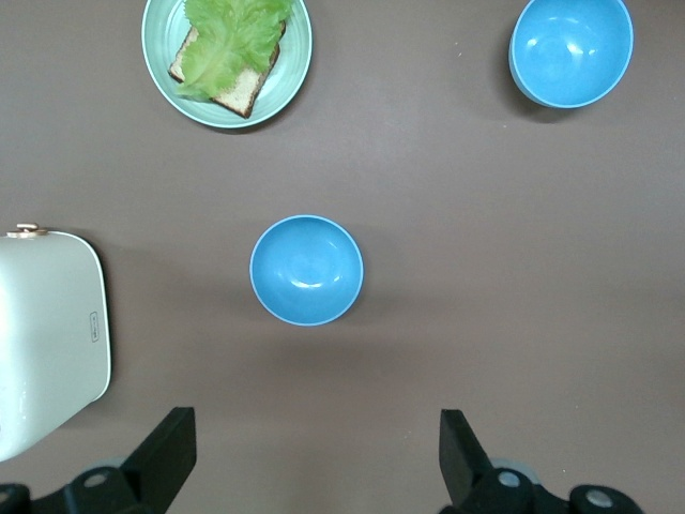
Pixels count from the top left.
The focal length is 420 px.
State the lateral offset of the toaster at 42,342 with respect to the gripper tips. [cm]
left by 30.4
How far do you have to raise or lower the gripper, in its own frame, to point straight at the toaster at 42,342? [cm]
down by 4.4
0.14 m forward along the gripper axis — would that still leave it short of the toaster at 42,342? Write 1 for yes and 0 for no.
1
